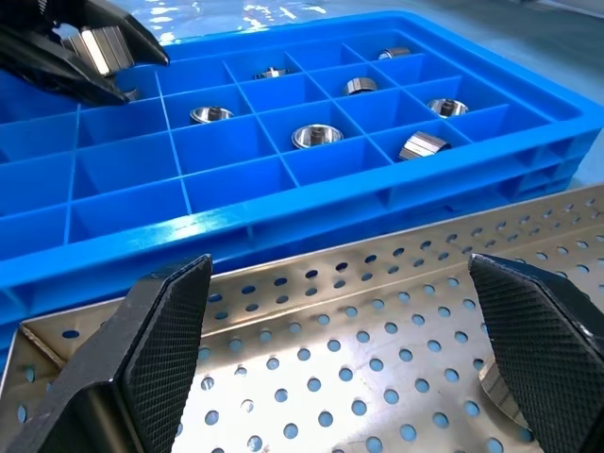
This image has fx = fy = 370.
How much more depth does pixel 427,92 have than pixel 239,291?
12.5 cm
In terms of distance from the camera, by what margin does pixel 93,27 exceed pixel 287,202?
7.8 cm
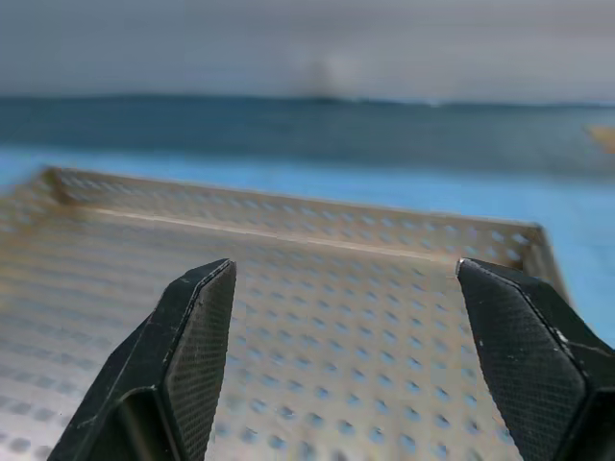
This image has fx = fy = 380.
How much more depth does pixel 43,381 have than pixel 130,424?
15.6 cm
In terms of distance from the camera, by what margin does pixel 279,172 exceed pixel 292,409?
18.9 cm
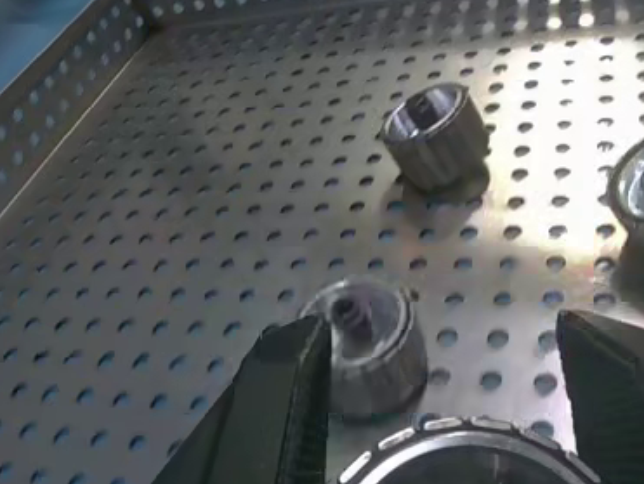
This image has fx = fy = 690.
How much more depth does pixel 450,37 have than pixel 542,295?
12.7 cm
In terms of distance from the camera, by what margin does pixel 131,427 exceed pixel 228,457?
14.4 cm
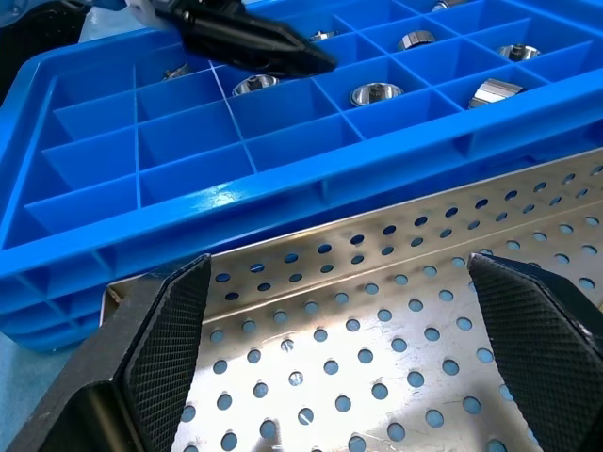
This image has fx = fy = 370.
How much more depth does pixel 132,114 have than pixel 173,216?
13.0 cm
In terms of distance from the camera, by what margin does pixel 14,118 exceed pixel 78,316?
6.0 cm
